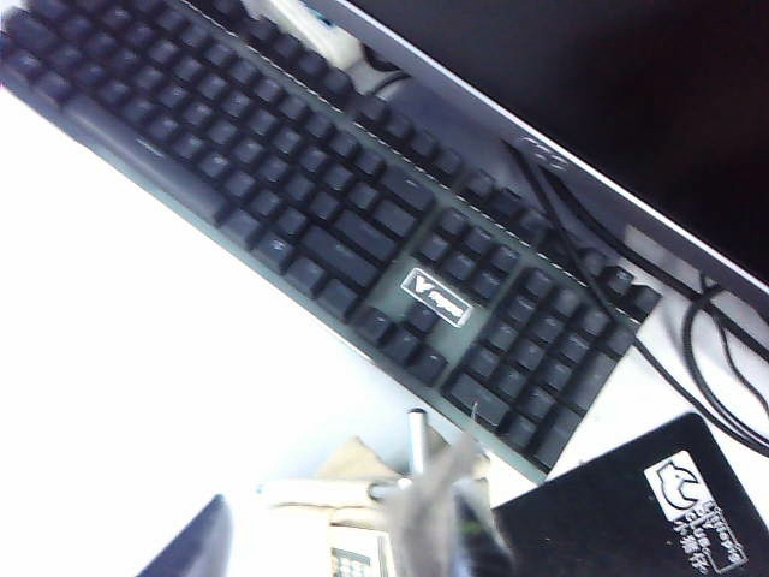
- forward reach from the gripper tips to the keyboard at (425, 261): 22.8 cm
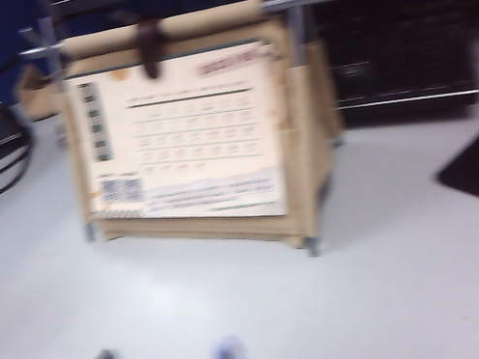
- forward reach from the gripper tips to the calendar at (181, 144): 21.7 cm
